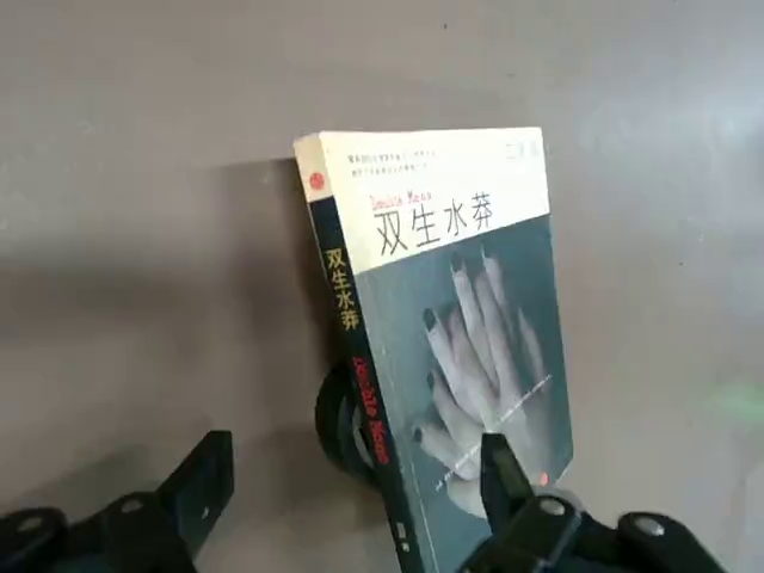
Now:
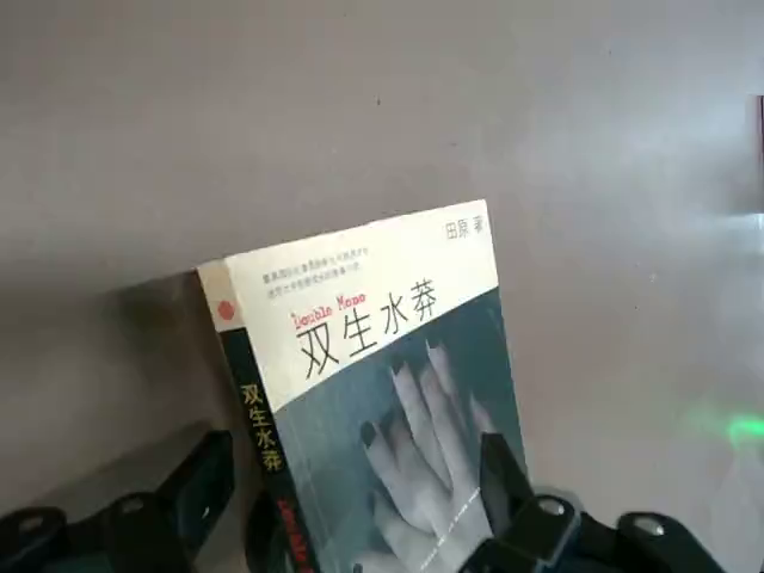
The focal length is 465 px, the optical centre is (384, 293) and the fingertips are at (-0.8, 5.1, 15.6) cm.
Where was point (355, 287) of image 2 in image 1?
[423, 185]
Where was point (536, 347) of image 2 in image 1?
[581, 284]
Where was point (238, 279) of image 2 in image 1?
[328, 153]
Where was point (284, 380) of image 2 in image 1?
[363, 251]
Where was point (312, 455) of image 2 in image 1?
[384, 322]
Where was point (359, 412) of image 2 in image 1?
[423, 298]
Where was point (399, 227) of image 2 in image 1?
[463, 138]
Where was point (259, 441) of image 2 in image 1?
[340, 302]
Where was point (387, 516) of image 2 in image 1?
[443, 396]
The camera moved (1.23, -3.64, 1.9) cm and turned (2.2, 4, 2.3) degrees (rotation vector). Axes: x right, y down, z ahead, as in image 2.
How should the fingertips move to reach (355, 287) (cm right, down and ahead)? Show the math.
Match in image 1: (423, 185)
Lens distortion: small
With the camera's turn undone = (423, 185) rotated by (-2.2, -4, -2.3) degrees = (386, 203)
Disparity in y = 203 - 287 = -84 px
Pixels from centre = 203 - 293 = -90 px
Depth = (focal length · move down - pixels from centre · move ahead) / disparity = (465 · (-3.64) - (-90) · 1.9) / (-84) = (-1692.6 - (-171)) / (-84) = -1521.6 / (-84) = 18.1 cm
Right of the camera = (x - centre x) · depth / focal length = (355 - 384) · 18.1 / 465 = -1.1 cm
Down from the camera = (y - centre y) · depth / focal length = (287 - 293) · 18.1 / 465 = -0.2 cm
From the fingertips = (right, down, depth) - fingertips = (-1.1, -0.2, 18.1) - (-0.8, 5.1, 15.6) = (-0.3, -5.3, 2.5) cm
Is that point where the fingertips would close? no
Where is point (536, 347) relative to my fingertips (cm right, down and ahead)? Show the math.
Match in image 1: (581, 284)
Lens distortion: small
With the camera's turn undone = (581, 284) rotated by (-2.2, -4, -2.3) degrees = (544, 295)
Disparity in y = 295 - 347 = -52 px
Pixels from centre = 295 - 293 = 2 px
Depth = (focal length · move down - pixels from centre · move ahead) / disparity = (465 · (-3.64) - 2 · 1.9) / (-52) = (-1692.6 - 3.8) / (-52) = -1696.4 / (-52) = 32.6 cm
Right of the camera = (x - centre x) · depth / focal length = (536 - 384) · 32.6 / 465 = 10.7 cm
Down from the camera = (y - centre y) · depth / focal length = (347 - 293) · 32.6 / 465 = 3.8 cm
From the fingertips = (right, down, depth) - fingertips = (10.7, 3.8, 32.6) - (-0.8, 5.1, 15.6) = (11.5, -1.3, 17.0) cm
Is that point where the fingertips would close? no
